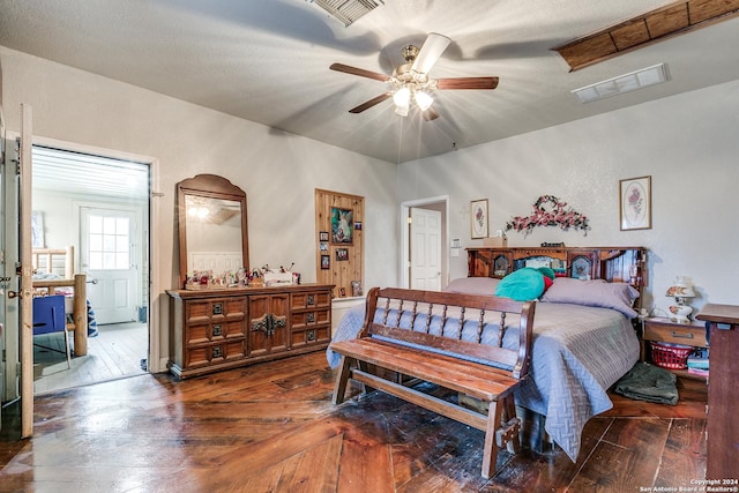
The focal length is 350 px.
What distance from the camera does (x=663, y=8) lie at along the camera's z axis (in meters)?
2.14

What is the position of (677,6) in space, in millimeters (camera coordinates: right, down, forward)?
(1870, -1459, 2119)

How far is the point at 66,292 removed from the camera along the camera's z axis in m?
4.30

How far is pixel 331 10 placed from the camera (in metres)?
2.14

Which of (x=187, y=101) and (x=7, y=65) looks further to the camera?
(x=187, y=101)

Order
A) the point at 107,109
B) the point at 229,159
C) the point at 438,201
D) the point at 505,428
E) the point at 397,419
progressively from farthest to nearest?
the point at 438,201, the point at 229,159, the point at 107,109, the point at 397,419, the point at 505,428

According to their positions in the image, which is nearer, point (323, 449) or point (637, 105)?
point (323, 449)

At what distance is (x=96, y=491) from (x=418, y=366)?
1693mm

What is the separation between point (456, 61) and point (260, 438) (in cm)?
303

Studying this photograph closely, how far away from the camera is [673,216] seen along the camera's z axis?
3.33 metres

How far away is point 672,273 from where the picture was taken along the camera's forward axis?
3.33 meters

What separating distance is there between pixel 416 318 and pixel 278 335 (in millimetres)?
1795

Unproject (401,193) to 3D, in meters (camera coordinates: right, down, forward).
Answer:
(0.52, -0.88, 5.75)

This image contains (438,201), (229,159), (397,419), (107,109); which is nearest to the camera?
(397,419)

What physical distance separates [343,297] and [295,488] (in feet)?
10.9

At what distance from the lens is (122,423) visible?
7.59 ft

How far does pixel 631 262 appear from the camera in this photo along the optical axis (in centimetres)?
346

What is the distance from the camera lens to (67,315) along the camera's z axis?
4.09 meters

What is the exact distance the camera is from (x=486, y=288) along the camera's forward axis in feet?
12.6

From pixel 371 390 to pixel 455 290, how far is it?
169cm

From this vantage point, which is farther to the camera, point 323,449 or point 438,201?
point 438,201

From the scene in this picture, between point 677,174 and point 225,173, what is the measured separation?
14.9 feet

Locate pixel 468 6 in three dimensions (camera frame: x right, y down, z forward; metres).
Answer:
(0.61, -1.48, 2.15)
